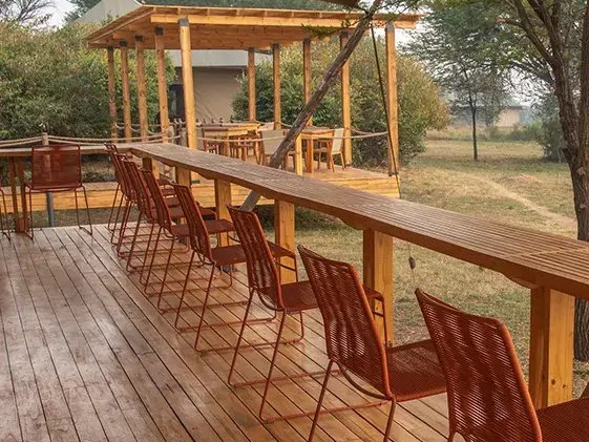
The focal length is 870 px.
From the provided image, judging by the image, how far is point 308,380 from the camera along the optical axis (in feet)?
14.9

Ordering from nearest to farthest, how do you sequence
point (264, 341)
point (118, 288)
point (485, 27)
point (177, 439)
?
point (177, 439)
point (264, 341)
point (118, 288)
point (485, 27)

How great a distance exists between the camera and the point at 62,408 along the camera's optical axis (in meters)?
4.26

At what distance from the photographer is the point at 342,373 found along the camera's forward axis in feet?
10.7

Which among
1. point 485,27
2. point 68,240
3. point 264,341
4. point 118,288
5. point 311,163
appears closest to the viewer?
point 264,341

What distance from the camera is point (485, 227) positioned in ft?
12.4

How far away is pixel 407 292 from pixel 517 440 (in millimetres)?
10365

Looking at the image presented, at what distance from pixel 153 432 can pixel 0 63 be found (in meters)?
18.2

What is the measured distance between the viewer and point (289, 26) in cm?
1422

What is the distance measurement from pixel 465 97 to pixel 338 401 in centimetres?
2558

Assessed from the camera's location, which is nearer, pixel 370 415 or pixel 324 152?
pixel 370 415

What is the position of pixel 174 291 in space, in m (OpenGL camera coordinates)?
(-0.87, -0.54, -6.74)

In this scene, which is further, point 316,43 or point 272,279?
point 316,43

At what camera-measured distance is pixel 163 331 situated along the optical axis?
5.63m

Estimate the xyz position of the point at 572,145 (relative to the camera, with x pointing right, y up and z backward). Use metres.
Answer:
(2.47, 0.69, -7.53)

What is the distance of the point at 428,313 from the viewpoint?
236cm

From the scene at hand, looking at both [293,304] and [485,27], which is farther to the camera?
[485,27]

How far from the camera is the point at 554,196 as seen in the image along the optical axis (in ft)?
66.7

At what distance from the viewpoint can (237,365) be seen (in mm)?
4842

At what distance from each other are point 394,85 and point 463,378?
483 inches

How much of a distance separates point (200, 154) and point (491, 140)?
2436 cm

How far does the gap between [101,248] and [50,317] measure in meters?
2.83

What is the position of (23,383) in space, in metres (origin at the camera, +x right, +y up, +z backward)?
(-1.36, -0.84, -4.70)
